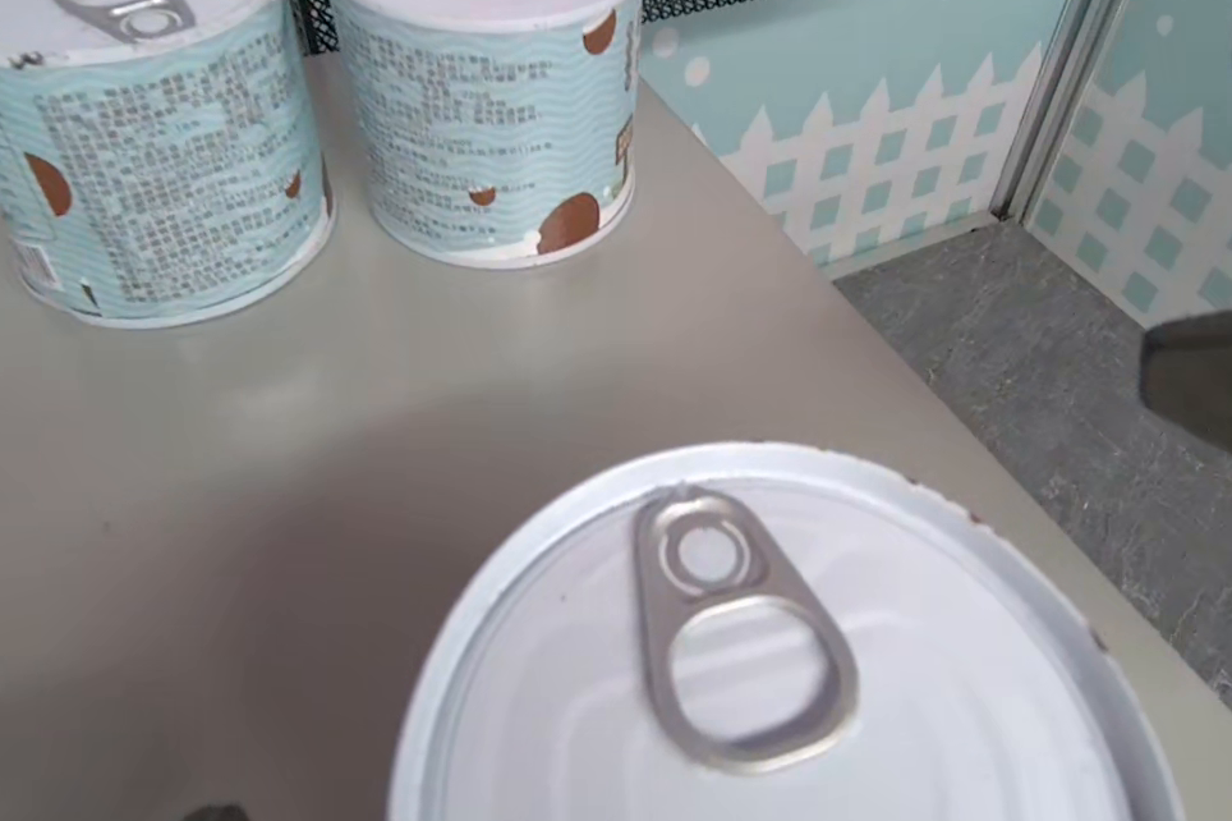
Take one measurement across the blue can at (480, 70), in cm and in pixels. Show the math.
Physical span ≈ 6.6 cm
Endpoints: (348, 70), (635, 70)
Span in pixels = 635 − 348 = 287 px
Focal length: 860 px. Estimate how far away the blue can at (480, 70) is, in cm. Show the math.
Distance from the camera = focal length × physical span / span in pixels = 860 × 6.6 / 287 = 19.8 cm
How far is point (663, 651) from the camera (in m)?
0.080
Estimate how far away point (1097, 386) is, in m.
0.718
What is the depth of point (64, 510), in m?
0.165
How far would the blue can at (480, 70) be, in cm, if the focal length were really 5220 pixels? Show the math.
Distance from the camera = focal length × physical span / span in pixels = 5220 × 6.6 / 287 = 120.0 cm
